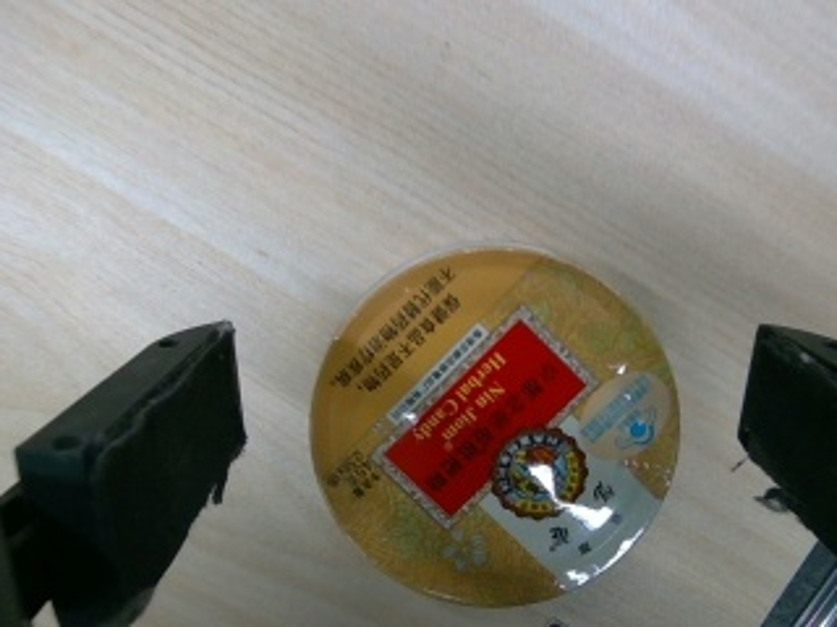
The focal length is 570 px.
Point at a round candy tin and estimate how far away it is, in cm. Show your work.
Location: (498, 424)
Opposite edges: (366, 299), (622, 554)
Size in the image = sqrt((622 - 366)^2 + (554 - 299)^2) = 361 px
Physical size: about 6.7 cm
Distance from the camera = focal length * physical size / size in the image = 570 * 6.7 / 361 = 10.6 cm
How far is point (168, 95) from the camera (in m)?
0.125
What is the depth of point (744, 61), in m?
0.124
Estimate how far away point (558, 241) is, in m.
0.127
